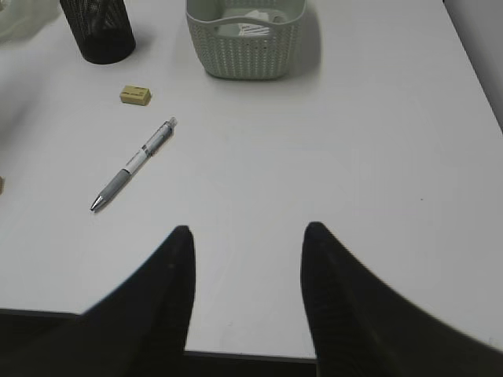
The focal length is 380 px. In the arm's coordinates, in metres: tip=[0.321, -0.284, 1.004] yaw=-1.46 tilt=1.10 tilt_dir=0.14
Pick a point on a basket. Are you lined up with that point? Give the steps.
Basket: pixel (229, 55)
Where the gripper would land if it went straight down: below the image
Gap right in the image ≈ -0.027 m
Gap up in the image ≈ 0.360 m
Image right, in the arm's axes = (cos(yaw), sin(yaw)) = (cos(-1.46), sin(-1.46)) = (0.111, -0.994)
Image up, in the arm's axes = (-sin(yaw), cos(yaw)) = (0.994, 0.111)
Move = gap right * image right + gap up * image up = -0.027 * (0.111, -0.994) + 0.360 * (0.994, 0.111) = (0.355, 0.067) m
Target = tip + move = (0.321, -0.284) + (0.355, 0.067) = (0.676, -0.217) m
Length of the move = sqrt(0.355^2 + 0.067^2) = 0.361 m
Lined up (within 0.02 m)? 0.361 >= 0.02, so no
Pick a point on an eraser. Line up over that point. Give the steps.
Eraser: pixel (134, 94)
Where the gripper would land if it went straight down: below the image
Gap right in the image ≈ -0.150 m
Gap up in the image ≈ 0.331 m
Image right, in the arm's axes = (cos(yaw), sin(yaw)) = (cos(-1.46), sin(-1.46)) = (0.111, -0.994)
Image up, in the arm's axes = (-sin(yaw), cos(yaw)) = (0.994, 0.111)
Move = gap right * image right + gap up * image up = -0.150 * (0.111, -0.994) + 0.331 * (0.994, 0.111) = (0.312, 0.186) m
Target = tip + move = (0.321, -0.284) + (0.312, 0.186) = (0.633, -0.098) m
Length of the move = sqrt(0.312^2 + 0.186^2) = 0.363 m
Lined up before the move (within 0.02 m)? 0.363 >= 0.02, so no
